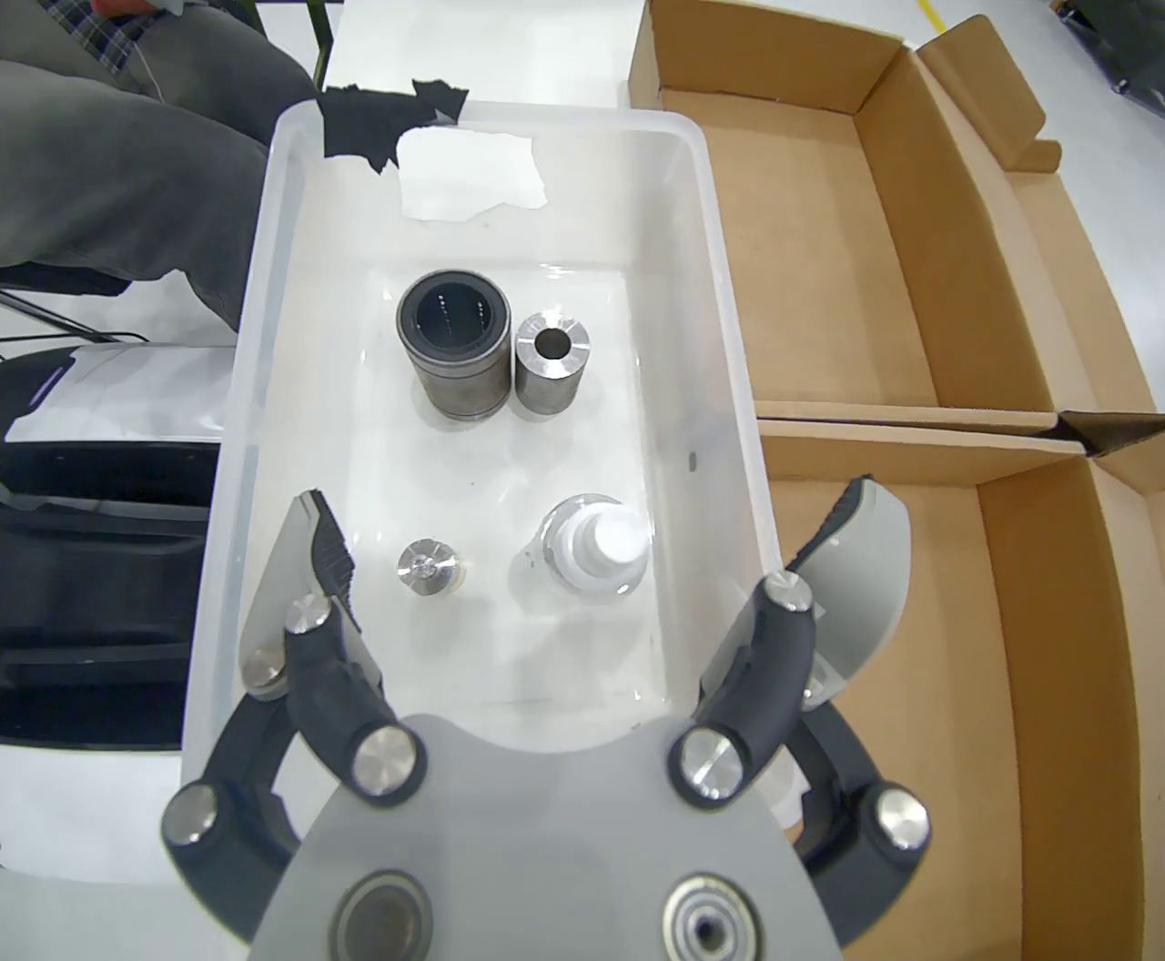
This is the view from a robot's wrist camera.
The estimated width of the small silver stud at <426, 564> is 26 millimetres.
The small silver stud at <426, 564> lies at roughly 189 millimetres from the camera.
